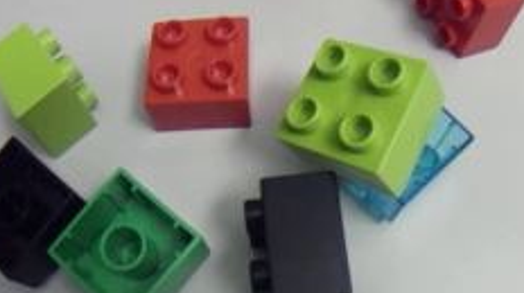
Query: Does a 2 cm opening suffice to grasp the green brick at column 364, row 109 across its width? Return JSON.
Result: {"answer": false}
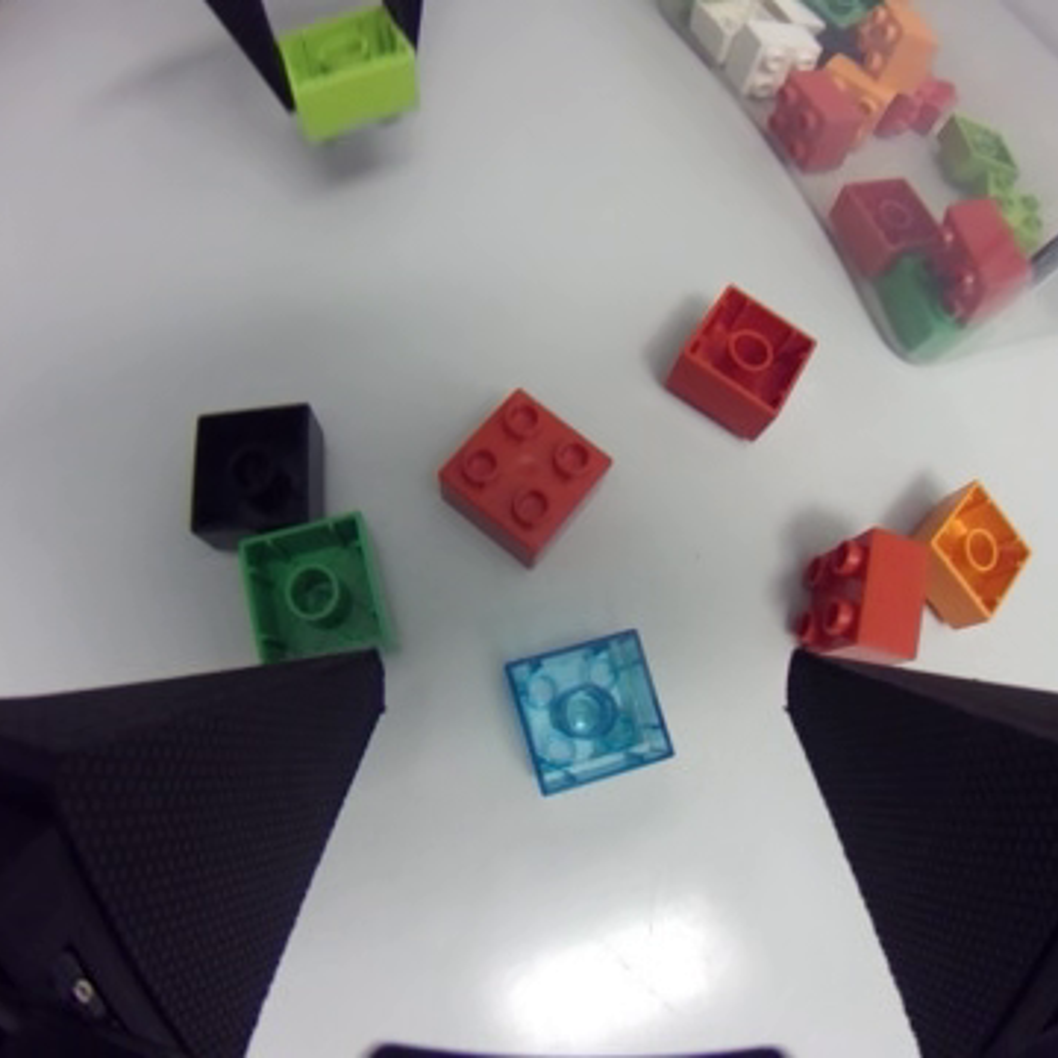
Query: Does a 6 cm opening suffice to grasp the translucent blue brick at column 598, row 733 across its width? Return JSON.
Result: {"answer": true}
